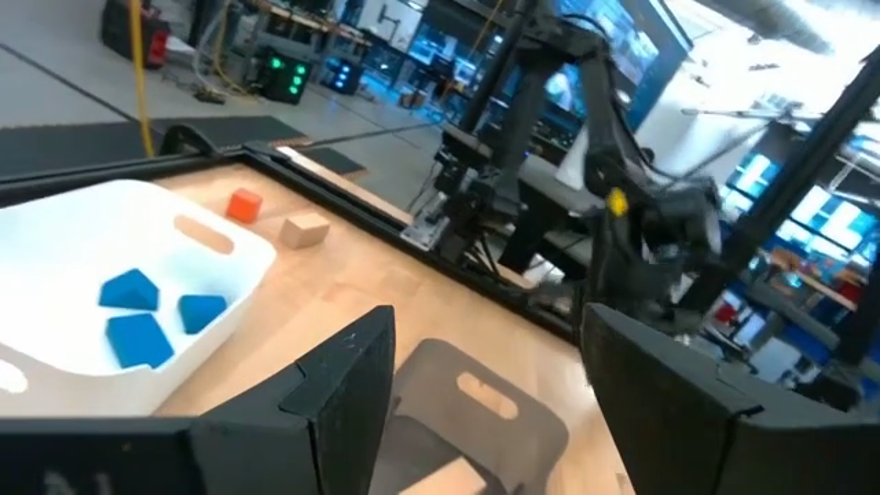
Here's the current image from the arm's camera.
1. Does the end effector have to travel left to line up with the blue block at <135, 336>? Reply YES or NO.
YES
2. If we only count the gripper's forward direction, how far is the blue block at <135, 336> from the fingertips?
179 millimetres
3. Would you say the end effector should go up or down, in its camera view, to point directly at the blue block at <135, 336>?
down
